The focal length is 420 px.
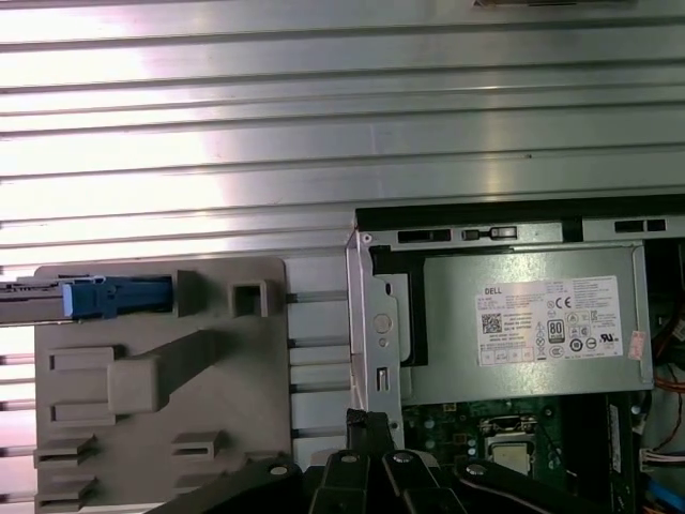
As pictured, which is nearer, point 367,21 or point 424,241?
point 424,241

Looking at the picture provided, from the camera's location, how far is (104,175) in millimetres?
376

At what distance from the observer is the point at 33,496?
365 millimetres

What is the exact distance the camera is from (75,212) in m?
0.38

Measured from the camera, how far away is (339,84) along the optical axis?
384 millimetres

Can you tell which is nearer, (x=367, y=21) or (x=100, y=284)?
(x=100, y=284)

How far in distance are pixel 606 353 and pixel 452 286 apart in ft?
0.29

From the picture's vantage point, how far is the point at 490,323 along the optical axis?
0.22 m

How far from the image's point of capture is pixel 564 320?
0.727 feet

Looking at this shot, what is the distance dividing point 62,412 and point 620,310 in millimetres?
418

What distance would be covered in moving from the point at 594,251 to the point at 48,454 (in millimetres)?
421

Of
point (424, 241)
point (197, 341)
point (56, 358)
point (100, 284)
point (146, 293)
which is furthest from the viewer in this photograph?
point (56, 358)

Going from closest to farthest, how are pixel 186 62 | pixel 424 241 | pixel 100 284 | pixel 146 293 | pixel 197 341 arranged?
pixel 424 241 → pixel 100 284 → pixel 146 293 → pixel 197 341 → pixel 186 62

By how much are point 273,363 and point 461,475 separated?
28.4cm

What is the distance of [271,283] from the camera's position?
0.36 meters

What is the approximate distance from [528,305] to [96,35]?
424 millimetres

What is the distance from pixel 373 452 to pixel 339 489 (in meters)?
0.04

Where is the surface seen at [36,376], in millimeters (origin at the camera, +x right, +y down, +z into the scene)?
(-264, 99, 361)

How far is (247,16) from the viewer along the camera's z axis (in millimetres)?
383

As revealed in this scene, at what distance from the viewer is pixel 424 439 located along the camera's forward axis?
0.35m

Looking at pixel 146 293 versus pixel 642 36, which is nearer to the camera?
pixel 146 293

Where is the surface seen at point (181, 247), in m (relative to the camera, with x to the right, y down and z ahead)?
(-0.144, -0.013, 0.376)

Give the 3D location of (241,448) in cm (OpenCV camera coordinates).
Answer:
(-8.8, 16.1, 36.4)
